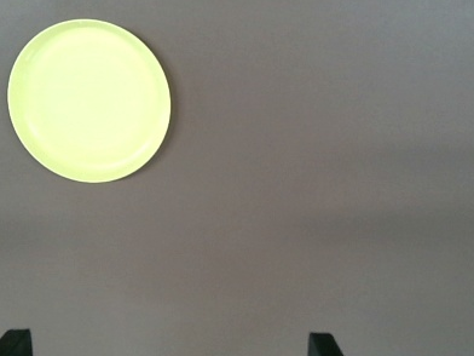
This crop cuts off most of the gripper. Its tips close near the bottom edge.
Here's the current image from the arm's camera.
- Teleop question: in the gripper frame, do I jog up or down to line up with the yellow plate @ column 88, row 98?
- It's up.
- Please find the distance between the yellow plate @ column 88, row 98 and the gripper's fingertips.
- Around 429 millimeters to the yellow plate @ column 88, row 98.
